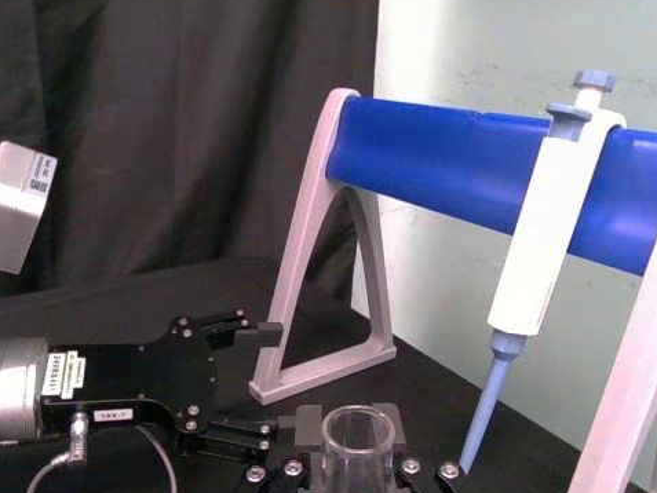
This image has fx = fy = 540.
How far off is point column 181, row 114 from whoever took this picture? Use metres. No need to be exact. Approximately 0.74 m.
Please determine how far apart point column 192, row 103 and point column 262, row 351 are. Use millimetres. Approximately 404 mm.
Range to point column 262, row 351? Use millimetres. Approximately 503 mm.
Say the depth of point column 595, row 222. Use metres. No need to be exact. Approximately 0.29 m.
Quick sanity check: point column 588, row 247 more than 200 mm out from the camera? Yes.
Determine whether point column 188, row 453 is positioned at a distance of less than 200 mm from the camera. No.
